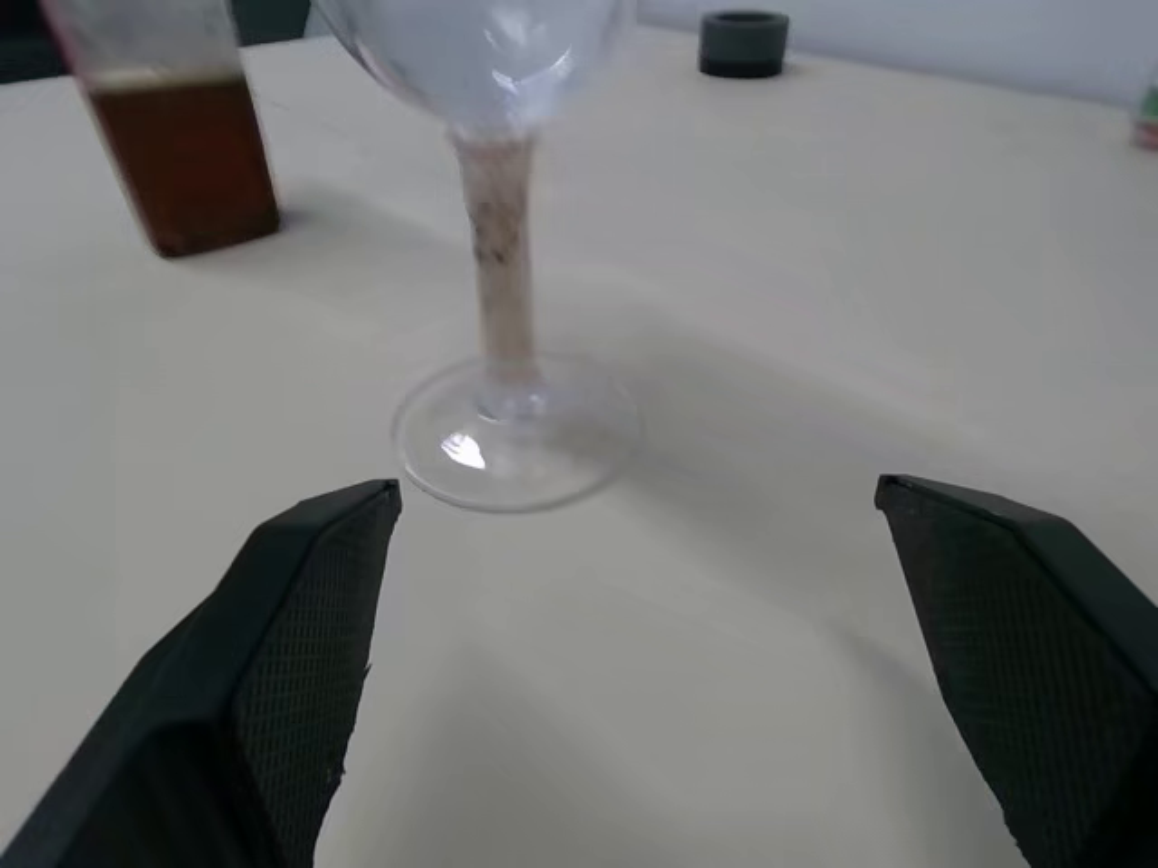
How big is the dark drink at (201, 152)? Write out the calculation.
True size ≈ 5.3 cm
Endpoints: (121, 173), (260, 138)
Size in the image = sqrt((260 - 121)^2 + (173 - 138)^2) = 143 px
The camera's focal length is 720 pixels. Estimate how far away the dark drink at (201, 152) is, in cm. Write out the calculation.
Distance = focal length * true size / size in the image = 720 * 5.3 / 143 = 26.7 cm
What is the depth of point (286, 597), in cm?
6.5
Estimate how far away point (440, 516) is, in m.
0.174
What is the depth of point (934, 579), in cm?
8.9
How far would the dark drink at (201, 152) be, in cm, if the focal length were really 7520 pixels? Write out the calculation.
Distance = focal length * true size / size in the image = 7520 * 5.3 / 143 = 278.7 cm
